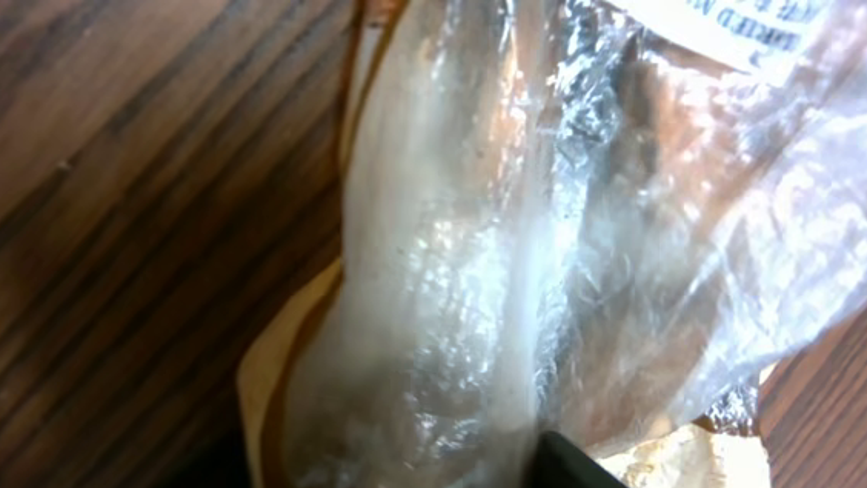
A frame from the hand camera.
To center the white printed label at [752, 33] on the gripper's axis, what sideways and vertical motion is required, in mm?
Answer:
73 millimetres right, 73 millimetres up
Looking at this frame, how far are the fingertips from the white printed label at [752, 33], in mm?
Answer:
approx. 110 millimetres
